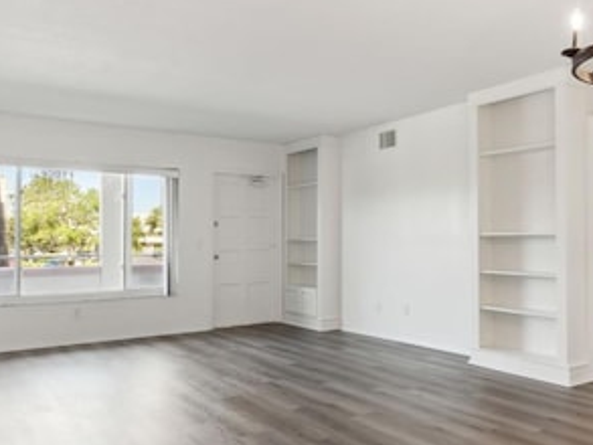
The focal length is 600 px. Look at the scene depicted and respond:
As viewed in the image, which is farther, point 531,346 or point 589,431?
point 531,346

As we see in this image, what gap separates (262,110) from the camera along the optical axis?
659 cm

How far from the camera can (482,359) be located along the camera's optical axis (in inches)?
212

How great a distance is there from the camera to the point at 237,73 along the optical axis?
5.20 metres

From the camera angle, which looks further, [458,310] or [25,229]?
[25,229]

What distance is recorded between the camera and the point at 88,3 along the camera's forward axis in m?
3.79

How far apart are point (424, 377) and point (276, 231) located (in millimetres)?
4254

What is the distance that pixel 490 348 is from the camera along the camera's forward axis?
17.8 feet

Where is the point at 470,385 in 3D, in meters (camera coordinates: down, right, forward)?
(1.35, 1.45, 4.74)

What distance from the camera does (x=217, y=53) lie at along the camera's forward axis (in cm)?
468

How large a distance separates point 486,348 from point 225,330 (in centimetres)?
385

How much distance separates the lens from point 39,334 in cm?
733

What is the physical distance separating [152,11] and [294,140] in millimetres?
4772

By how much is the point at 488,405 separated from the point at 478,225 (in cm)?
190

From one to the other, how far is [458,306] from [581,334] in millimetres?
1535

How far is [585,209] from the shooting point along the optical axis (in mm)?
4769

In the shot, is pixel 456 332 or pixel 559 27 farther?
pixel 456 332

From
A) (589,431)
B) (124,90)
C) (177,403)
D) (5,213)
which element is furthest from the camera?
(5,213)

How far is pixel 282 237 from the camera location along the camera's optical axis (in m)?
8.94

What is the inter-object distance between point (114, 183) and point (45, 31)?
4.16m

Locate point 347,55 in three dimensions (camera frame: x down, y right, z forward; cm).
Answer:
(-128, 41, 459)

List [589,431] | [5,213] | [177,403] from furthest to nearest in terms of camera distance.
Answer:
[5,213] > [177,403] > [589,431]

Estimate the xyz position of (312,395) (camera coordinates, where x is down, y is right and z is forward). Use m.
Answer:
(1.36, 0.15, 4.70)
